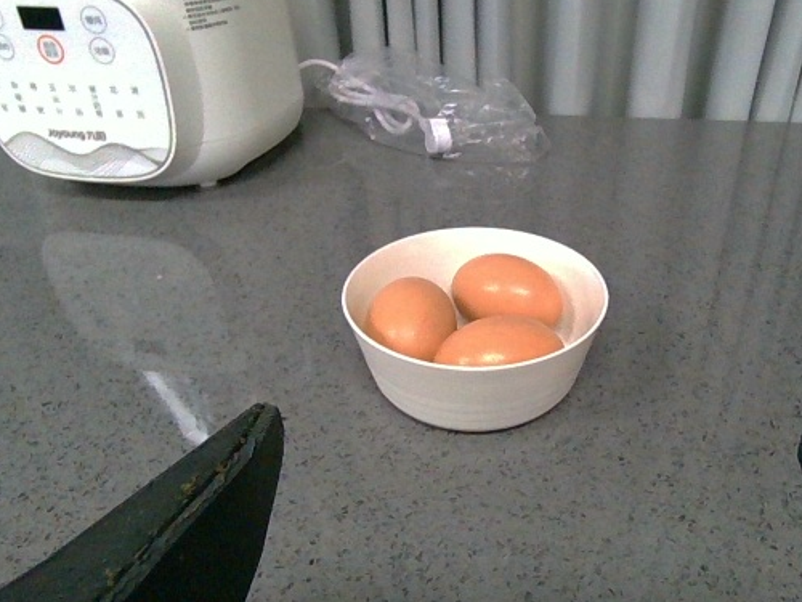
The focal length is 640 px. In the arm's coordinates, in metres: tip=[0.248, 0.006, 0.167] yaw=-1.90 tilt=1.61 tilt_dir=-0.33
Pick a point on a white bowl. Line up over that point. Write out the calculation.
White bowl: at (478, 389)
Spot straight below the gripper: below the picture
Error right in the picture ≈ -0.011 m
Error up in the picture ≈ 0.121 m
Picture right, in the arm's axes = (cos(yaw), sin(yaw)) = (cos(-1.90), sin(-1.90)) = (-0.323, -0.946)
Picture up, in the arm's axes = (-sin(yaw), cos(yaw)) = (0.946, -0.323)
Move = error right × picture right + error up × picture up = -0.011 × (-0.323, -0.946) + 0.121 × (0.946, -0.323) = (0.118, -0.029) m
New position = tip + move = (0.248, 0.006) + (0.118, -0.029) = (0.366, -0.023) m
Distance to move = √(0.118² + (-0.029)²) = 0.122 m
Already lined up (within 0.02 m)? 0.122 ≥ 0.02, so no
